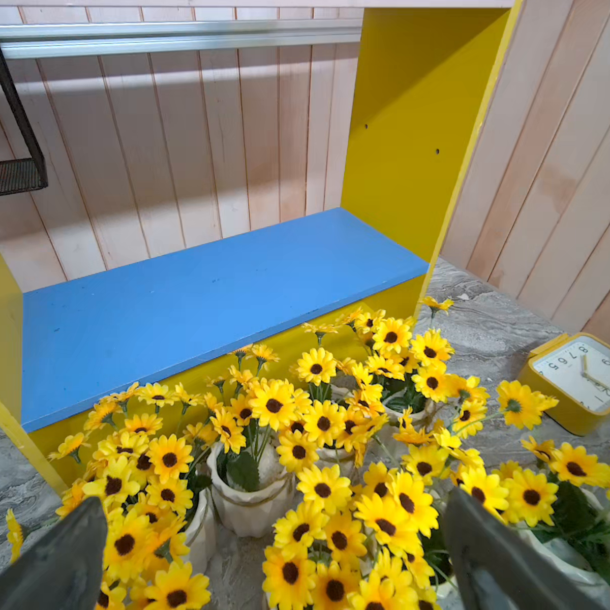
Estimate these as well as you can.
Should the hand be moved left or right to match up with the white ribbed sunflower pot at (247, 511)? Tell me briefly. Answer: I'd say left.
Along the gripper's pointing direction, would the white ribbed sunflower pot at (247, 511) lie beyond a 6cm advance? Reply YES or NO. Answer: YES
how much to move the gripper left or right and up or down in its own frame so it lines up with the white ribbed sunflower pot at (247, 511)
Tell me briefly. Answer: It's 2.5cm left and 20.5cm down.
